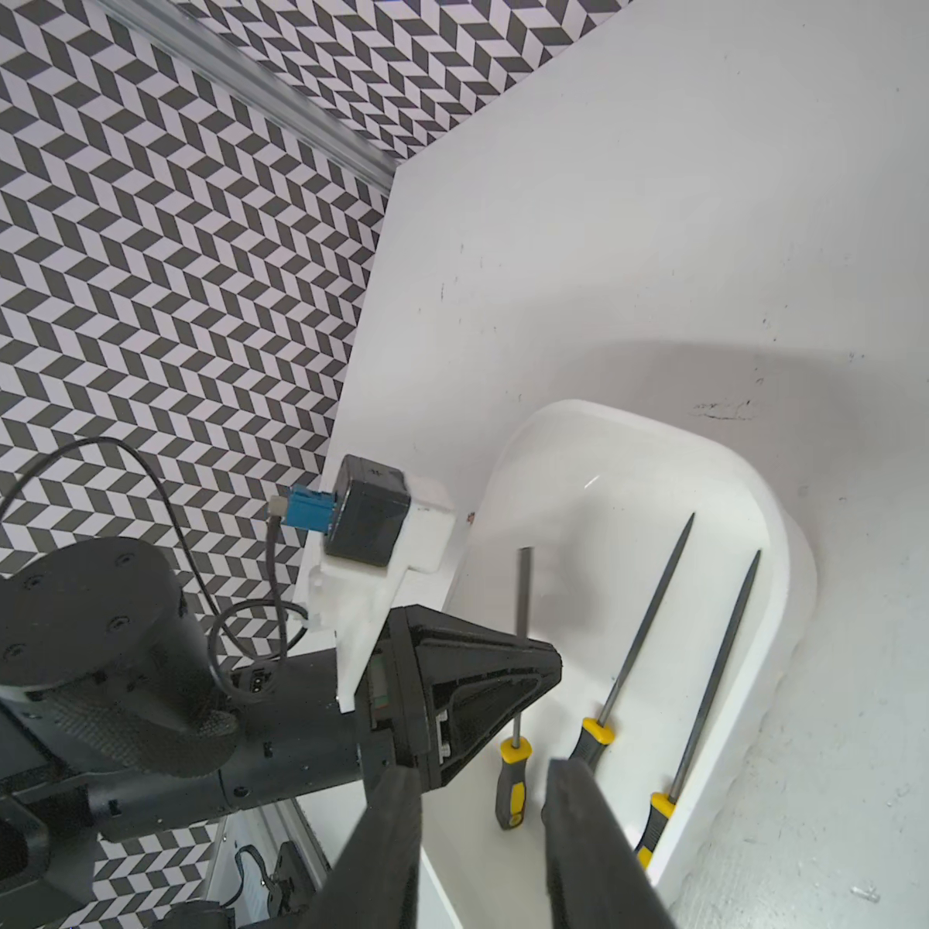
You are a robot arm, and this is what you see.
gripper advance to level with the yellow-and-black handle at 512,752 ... 5 inches
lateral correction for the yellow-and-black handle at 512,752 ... right
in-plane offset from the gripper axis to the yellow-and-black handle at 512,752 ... right 2 inches / down 7 inches
